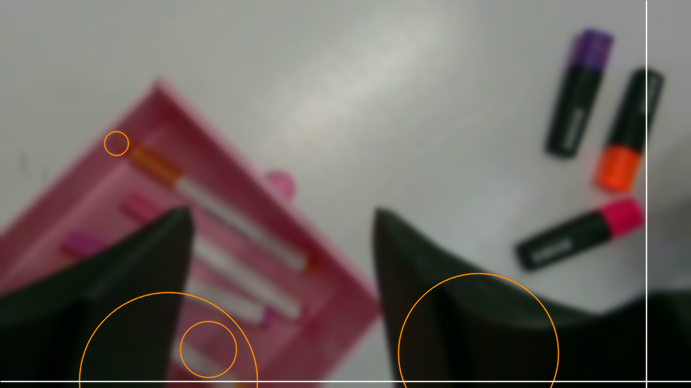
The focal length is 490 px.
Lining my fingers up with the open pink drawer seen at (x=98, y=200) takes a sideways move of 0.104 m left.
